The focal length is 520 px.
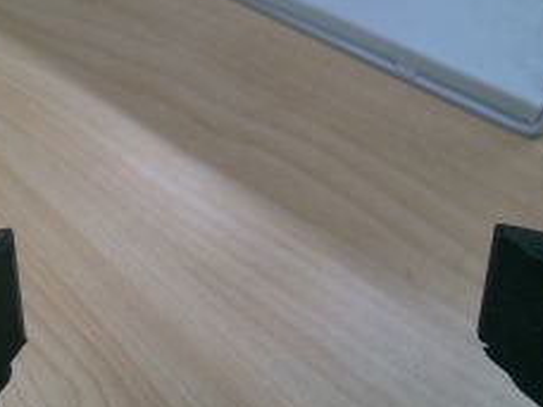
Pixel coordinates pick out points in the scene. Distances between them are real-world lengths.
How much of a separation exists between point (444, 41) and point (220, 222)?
126 millimetres

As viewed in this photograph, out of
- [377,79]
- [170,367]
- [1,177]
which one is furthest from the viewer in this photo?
[377,79]

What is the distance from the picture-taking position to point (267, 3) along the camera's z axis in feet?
0.851

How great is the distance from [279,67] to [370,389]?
5.69 inches

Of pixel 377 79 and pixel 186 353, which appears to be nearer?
pixel 186 353

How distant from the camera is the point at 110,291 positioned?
0.169 metres

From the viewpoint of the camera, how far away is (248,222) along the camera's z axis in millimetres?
188

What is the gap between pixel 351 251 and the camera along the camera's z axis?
184 millimetres

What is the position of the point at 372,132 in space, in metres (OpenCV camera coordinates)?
(0.040, -0.029, 0.218)

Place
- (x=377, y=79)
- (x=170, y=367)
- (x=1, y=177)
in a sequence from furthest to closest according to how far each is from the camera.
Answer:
(x=377, y=79), (x=1, y=177), (x=170, y=367)

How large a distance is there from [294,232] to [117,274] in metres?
0.064

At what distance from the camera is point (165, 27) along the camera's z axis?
25.3 cm

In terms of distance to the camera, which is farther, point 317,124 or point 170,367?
point 317,124

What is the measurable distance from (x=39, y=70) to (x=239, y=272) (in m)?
0.141

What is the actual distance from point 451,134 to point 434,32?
0.049 metres

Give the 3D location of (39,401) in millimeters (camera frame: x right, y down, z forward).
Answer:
(-69, 59, 147)

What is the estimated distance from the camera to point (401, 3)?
245 mm

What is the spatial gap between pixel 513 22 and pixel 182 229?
171 mm

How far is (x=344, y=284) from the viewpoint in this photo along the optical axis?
0.177 metres

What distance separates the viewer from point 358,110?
22.5 cm

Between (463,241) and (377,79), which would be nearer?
(463,241)

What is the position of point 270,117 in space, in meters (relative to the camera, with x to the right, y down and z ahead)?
(-0.001, -0.036, 0.220)

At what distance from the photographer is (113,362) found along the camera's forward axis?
0.155 m
